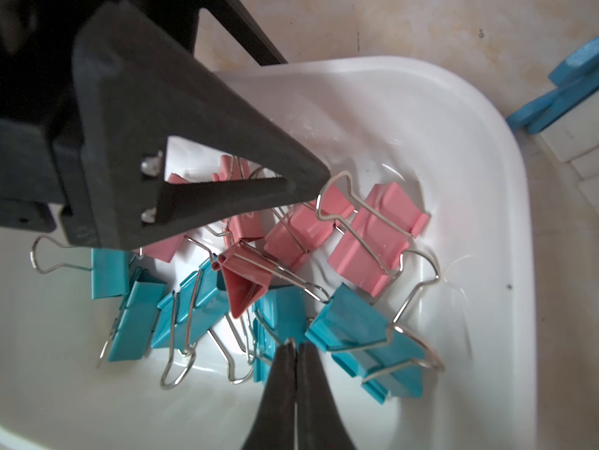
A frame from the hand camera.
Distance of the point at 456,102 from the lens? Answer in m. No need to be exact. around 0.09 m
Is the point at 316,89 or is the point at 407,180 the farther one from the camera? the point at 407,180
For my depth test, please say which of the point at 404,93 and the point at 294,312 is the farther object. the point at 294,312
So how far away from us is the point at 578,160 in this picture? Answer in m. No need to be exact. around 0.13 m
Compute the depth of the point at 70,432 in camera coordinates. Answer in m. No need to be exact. around 0.12 m
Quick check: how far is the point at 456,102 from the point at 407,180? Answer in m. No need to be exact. around 0.06 m
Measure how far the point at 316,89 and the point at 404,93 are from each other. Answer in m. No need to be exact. around 0.04 m
